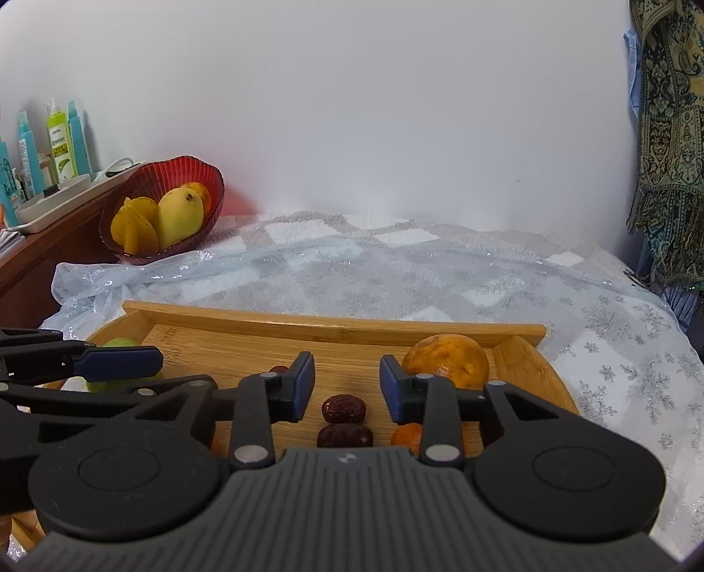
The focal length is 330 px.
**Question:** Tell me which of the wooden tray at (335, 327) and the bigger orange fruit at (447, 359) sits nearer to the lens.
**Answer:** the bigger orange fruit

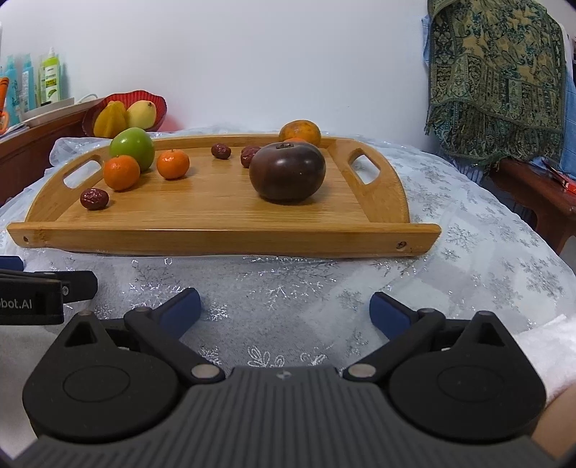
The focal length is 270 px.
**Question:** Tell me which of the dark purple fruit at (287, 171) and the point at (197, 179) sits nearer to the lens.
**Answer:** the dark purple fruit at (287, 171)

